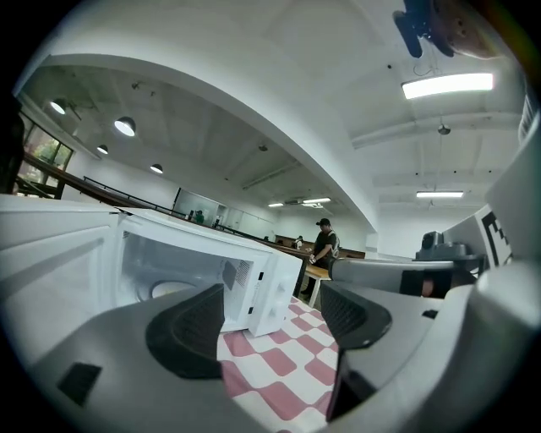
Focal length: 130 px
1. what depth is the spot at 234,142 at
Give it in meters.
I'd estimate 3.236 m.
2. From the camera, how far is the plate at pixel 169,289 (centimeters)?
28.2 cm from the camera.
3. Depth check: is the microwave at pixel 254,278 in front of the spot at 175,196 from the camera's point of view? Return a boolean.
True
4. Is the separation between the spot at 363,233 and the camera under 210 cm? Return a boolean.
False
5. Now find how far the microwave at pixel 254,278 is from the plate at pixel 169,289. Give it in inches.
Roughly 10.1 in in a straight line.
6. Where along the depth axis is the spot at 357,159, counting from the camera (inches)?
Roughly 94.8 in.
